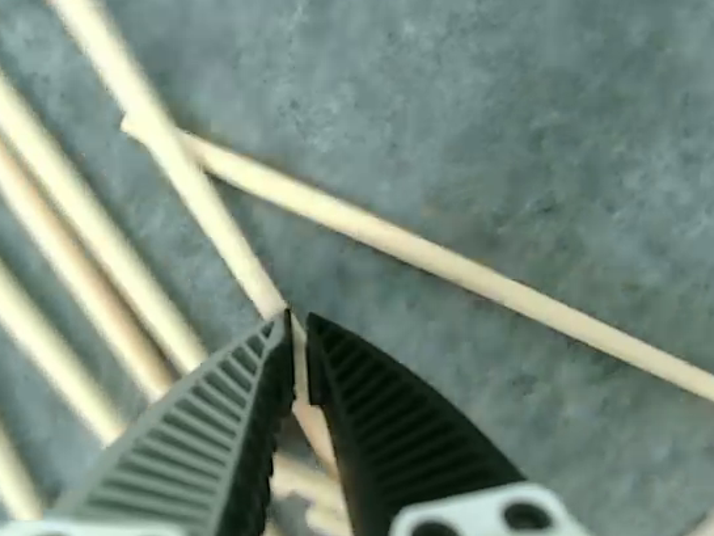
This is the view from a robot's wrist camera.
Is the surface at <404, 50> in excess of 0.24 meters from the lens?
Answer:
no
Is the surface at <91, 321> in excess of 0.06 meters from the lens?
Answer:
yes
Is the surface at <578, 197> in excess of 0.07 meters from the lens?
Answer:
yes
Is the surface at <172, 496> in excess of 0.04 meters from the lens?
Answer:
yes
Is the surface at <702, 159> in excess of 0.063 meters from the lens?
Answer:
yes
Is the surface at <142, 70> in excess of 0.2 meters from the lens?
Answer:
no
